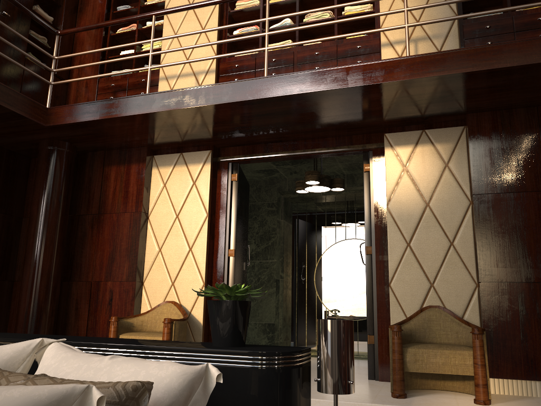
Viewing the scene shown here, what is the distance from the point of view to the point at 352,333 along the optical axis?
121 centimetres

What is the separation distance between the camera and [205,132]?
3909mm

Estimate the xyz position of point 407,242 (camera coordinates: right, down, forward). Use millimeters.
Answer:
(1009, 295, 3463)

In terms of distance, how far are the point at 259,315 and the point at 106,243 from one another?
200cm

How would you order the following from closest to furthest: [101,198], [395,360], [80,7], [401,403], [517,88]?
[401,403] → [395,360] → [517,88] → [101,198] → [80,7]

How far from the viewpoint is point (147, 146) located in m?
4.29

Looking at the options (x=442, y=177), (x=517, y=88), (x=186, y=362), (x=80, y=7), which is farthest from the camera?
(x=80, y=7)

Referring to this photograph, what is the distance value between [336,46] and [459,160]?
146cm

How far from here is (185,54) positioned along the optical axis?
14.7ft

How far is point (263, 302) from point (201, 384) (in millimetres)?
4229

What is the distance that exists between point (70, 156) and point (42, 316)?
1410 mm

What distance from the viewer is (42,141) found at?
418 cm

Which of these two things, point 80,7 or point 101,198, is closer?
point 101,198

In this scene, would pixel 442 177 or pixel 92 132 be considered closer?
pixel 442 177

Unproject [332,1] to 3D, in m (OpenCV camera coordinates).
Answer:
(0.58, -1.89, 4.40)

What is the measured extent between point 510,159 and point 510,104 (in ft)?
1.27

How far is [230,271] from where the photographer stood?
13.2 feet

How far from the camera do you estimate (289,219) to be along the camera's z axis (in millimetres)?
5820

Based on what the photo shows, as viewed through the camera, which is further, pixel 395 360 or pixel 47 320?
pixel 47 320

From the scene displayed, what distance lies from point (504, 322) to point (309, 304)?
271 cm

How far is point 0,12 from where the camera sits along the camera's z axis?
4219 millimetres

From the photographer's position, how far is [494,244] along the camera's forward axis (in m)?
3.18

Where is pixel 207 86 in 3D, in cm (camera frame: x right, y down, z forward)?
(-46, -85, 342)
